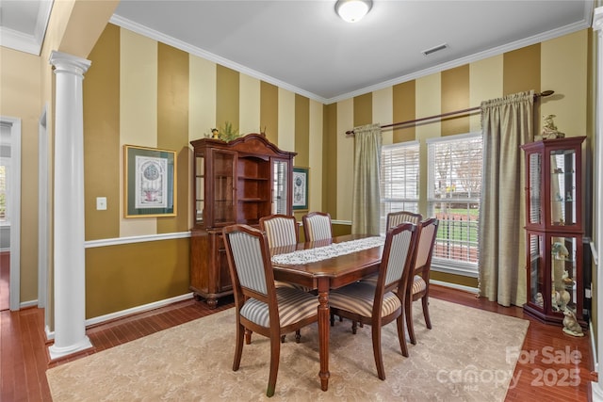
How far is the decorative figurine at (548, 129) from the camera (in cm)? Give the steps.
Edge pixels: (535, 136), (564, 136)
True size: about 29.1 cm
Apparent size = 564 - 535 = 29 px
Focal length: about 300 px
Depth = focal length * true size / apparent size = 300 * 29.1 / 29 = 301.0 cm
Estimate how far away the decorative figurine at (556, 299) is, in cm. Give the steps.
Edge pixels: (556, 290), (556, 312)
True size: about 20.8 cm
Apparent size = 312 - 290 = 22 px
Depth = focal length * true size / apparent size = 300 * 20.8 / 22 = 283.6 cm
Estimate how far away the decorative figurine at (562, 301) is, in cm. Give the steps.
Edge pixels: (564, 289), (561, 311)
True size: about 20.9 cm
Apparent size = sqrt((564 - 561)^2 + (311 - 289)^2) = 22 px
Depth = focal length * true size / apparent size = 300 * 20.9 / 22 = 285.0 cm
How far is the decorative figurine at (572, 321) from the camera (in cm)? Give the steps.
Edge pixels: (566, 308), (580, 337)
True size: about 27.9 cm
Apparent size = sqrt((580 - 566)^2 + (337 - 308)^2) = 32 px
Depth = focal length * true size / apparent size = 300 * 27.9 / 32 = 261.6 cm
